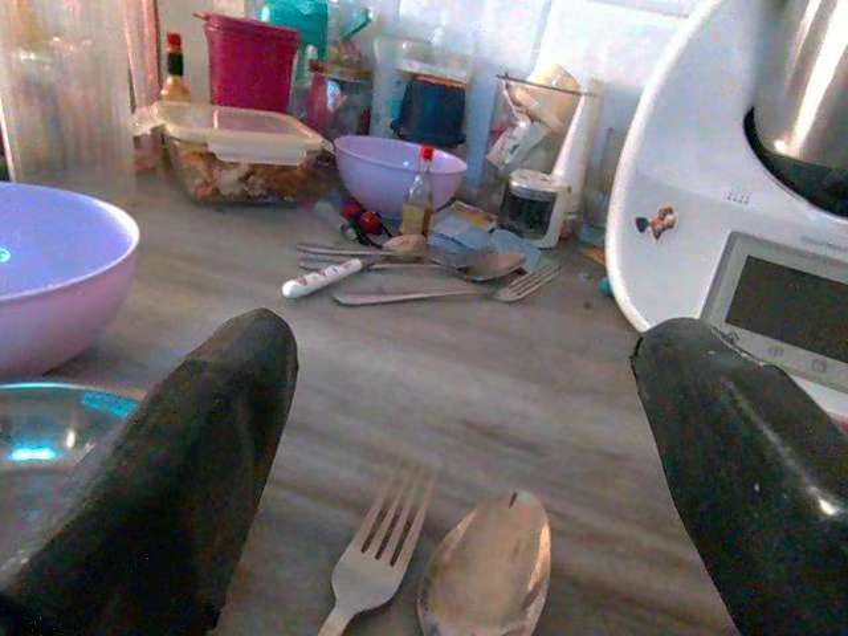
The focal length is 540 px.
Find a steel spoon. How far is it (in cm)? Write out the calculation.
Position in the image: (489, 583)
Edge pixels: (427, 562), (550, 562)
Apparent size = 550 - 427 = 123 px
Actual size: about 4.5 cm
Depth = focal length * actual size / apparent size = 540 * 4.5 / 123 = 19.8 cm
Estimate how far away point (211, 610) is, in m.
0.07
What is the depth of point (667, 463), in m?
0.09
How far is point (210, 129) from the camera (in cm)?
45.4
